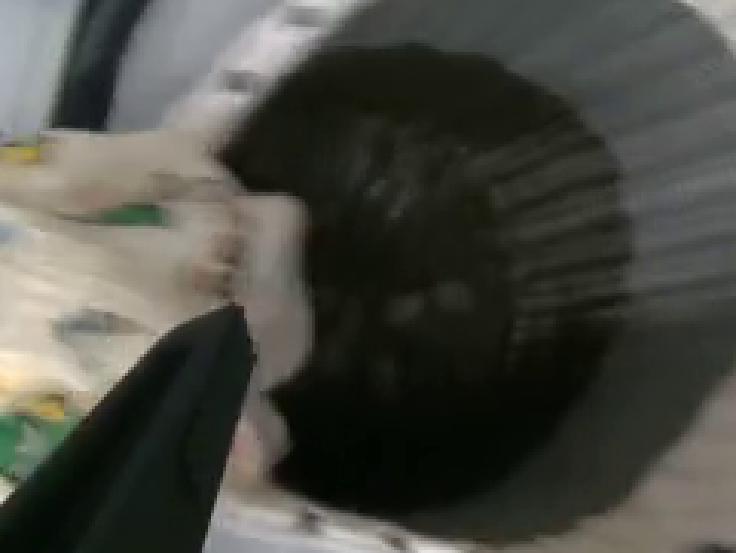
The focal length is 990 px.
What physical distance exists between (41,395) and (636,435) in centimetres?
39.7

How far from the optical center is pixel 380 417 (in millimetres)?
789

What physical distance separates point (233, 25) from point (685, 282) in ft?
1.366

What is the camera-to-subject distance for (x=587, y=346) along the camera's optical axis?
76.5 centimetres

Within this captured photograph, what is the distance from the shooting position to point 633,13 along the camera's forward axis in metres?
0.629

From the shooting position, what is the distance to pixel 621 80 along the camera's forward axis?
0.698 metres

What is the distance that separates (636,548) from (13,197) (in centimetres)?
30.4

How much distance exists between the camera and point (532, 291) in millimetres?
836

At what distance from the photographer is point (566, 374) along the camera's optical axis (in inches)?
29.70

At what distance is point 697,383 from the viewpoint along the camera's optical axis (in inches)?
23.89

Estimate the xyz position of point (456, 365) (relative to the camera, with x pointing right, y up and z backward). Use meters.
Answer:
(0.075, -0.074, -0.821)

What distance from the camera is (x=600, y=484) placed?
0.576m

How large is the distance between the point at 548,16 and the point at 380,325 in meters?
0.286

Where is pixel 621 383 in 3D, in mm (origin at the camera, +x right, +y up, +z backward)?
(181, -76, -685)

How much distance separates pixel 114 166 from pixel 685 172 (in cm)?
50.9

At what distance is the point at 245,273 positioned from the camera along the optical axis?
356mm

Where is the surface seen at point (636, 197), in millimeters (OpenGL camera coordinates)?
(211, 63, -761)

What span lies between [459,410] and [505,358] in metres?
0.063
